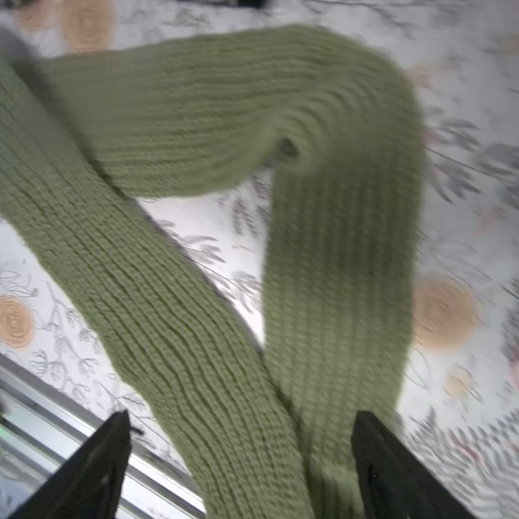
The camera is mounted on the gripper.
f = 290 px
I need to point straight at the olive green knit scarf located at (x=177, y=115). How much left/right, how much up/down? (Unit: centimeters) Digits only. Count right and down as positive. (-4.0, -8.3)
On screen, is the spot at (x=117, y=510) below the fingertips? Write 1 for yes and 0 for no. 1
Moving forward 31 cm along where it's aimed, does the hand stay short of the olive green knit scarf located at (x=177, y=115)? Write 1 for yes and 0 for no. 0
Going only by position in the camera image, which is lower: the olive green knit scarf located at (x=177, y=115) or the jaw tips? the jaw tips
